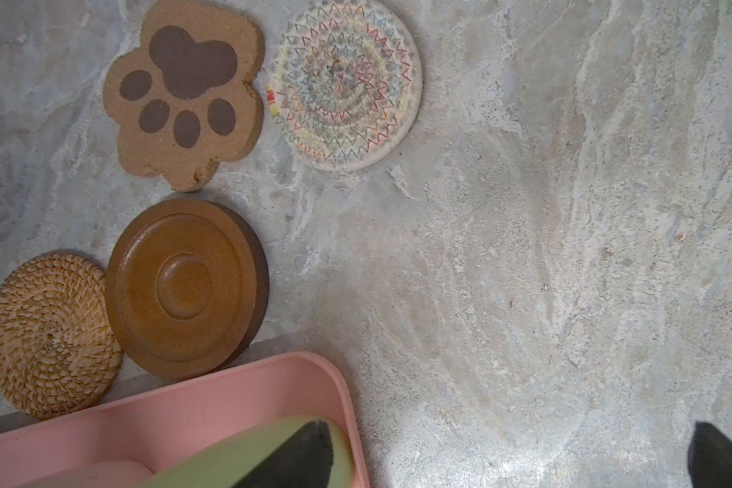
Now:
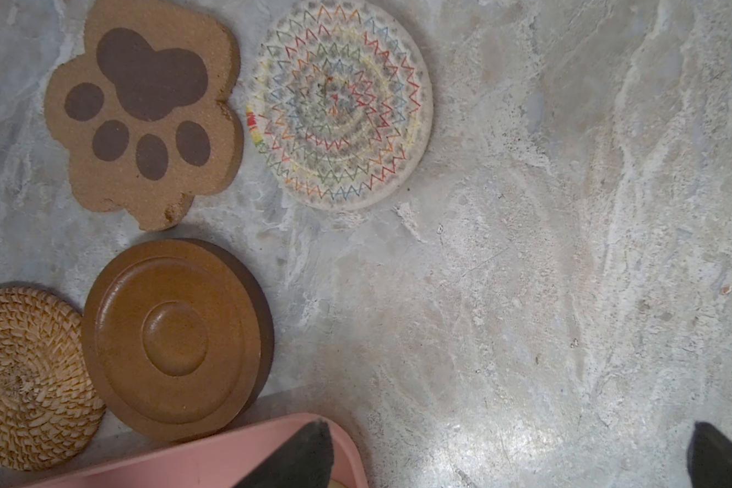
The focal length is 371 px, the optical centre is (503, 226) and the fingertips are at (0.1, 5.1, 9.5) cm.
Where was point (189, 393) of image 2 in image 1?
[188, 335]
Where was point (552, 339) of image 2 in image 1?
[524, 284]
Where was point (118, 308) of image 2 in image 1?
[142, 258]
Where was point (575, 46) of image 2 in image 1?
[542, 31]
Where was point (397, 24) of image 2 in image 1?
[394, 15]
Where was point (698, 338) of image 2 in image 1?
[656, 282]
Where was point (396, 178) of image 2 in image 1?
[389, 141]
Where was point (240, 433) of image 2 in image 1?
[236, 370]
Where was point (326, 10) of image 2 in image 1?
[336, 6]
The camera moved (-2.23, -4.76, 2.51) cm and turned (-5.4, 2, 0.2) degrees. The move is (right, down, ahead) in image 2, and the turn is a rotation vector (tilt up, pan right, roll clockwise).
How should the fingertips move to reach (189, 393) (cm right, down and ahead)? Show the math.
Same point in image 1: (188, 335)
Lens distortion: small
Without the rotation = (188, 335) rotated by (5.4, -2, -0.2) degrees = (173, 302)
Shift in y = 302 - 393 = -91 px
Pixels from centre = 302 - 226 = 76 px
Depth = (focal length * move down - pixels from centre * move ahead) / shift = (371 * (-4.76) - 76 * 2.51) / (-91) = (-1765.96 - 190.76) / (-91) = -1956.72 / (-91) = 21.5 cm
Right of the camera: about -18.2 cm
Down from the camera: about 9.0 cm
From the fingertips = (right, down, depth) - fingertips = (-18.2, 9.0, 21.5) - (0.1, 5.1, 9.5) = (-18.3, 3.9, 12.0) cm
Would the fingertips close on that exact spot? no
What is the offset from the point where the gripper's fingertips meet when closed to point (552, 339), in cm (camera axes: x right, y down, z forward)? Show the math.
Same point in image 1: (524, 284)
Lens distortion: small
Without the rotation = (524, 284) rotated by (5.4, -2, -0.2) degrees = (511, 248)
Shift in y = 248 - 339 = -91 px
Pixels from centre = 248 - 226 = 22 px
Depth = (focal length * move down - pixels from centre * move ahead) / shift = (371 * (-4.76) - 22 * 2.51) / (-91) = (-1765.96 - 55.22) / (-91) = -1821.18 / (-91) = 20.0 cm
Right of the camera: about 2.7 cm
Down from the camera: about 5.7 cm
From the fingertips = (right, down, depth) - fingertips = (2.7, 5.7, 20.0) - (0.1, 5.1, 9.5) = (2.6, 0.6, 10.5) cm
Would the fingertips close on that exact spot? no
